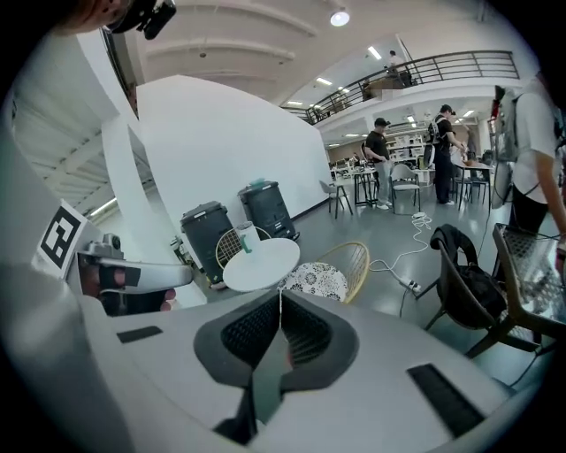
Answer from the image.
**Question:** At which pixel can you see a chair, and how far away, in feet? If something is missing from the image, reply can't see it.
**Answer:** [340, 264], 4.8 ft

**Question:** How far is pixel [374, 113] from me, looking through this camera?
**Answer:** Approx. 10.3 ft.

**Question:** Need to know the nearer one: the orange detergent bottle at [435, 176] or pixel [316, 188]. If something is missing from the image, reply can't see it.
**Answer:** can't see it

